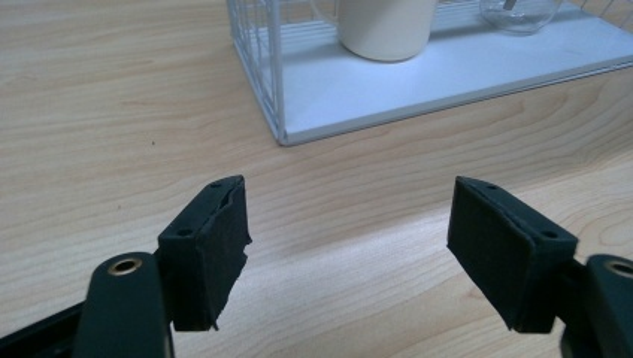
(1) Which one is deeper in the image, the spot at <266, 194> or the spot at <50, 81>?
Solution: spot at <50, 81>
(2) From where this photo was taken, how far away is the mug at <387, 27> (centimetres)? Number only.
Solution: 26
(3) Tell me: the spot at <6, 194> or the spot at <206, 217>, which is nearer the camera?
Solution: spot at <206, 217>
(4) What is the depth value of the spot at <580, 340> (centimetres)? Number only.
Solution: 6
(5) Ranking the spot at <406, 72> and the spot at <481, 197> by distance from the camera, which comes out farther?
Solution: spot at <406, 72>
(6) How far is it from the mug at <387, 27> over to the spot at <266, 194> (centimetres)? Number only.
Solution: 17
